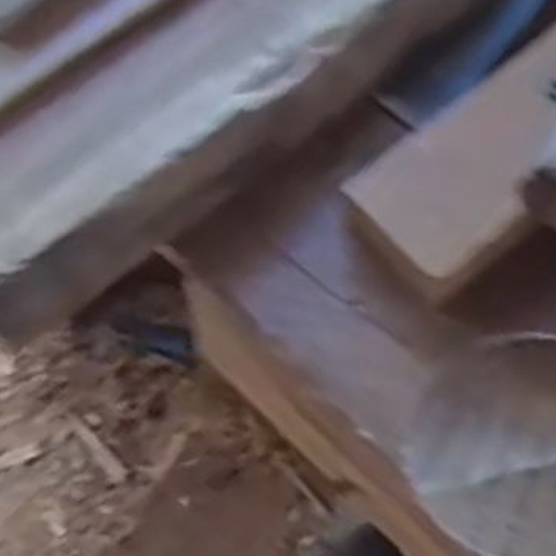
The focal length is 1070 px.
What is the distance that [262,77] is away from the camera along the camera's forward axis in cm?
45.6

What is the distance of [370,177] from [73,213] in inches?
4.70

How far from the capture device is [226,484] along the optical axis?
1182 mm

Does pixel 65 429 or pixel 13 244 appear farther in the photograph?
pixel 65 429

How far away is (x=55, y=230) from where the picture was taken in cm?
42.3

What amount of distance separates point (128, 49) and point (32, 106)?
0.048m

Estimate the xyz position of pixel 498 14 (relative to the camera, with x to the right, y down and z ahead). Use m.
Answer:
(0.104, -0.125, 0.497)

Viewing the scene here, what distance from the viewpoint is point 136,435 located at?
4.114ft

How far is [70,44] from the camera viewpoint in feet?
1.510

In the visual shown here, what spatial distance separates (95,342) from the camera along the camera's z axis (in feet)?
4.293

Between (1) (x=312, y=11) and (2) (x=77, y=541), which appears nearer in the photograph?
(1) (x=312, y=11)

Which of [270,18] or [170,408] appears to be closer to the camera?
[270,18]

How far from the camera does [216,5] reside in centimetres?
47.2

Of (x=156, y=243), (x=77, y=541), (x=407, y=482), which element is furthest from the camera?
(x=77, y=541)

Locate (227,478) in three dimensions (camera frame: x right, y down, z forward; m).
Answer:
(-0.054, 0.216, 1.185)

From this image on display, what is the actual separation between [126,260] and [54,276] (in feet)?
0.111

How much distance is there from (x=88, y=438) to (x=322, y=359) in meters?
0.853

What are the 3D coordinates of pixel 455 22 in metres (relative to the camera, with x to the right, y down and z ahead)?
(0.083, -0.119, 0.491)

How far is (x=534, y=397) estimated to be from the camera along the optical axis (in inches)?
16.15

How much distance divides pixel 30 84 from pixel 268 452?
814mm

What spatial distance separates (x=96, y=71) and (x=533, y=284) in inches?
8.04

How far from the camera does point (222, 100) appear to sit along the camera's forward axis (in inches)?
17.77

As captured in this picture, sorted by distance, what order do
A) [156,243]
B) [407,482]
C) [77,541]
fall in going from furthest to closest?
1. [77,541]
2. [156,243]
3. [407,482]
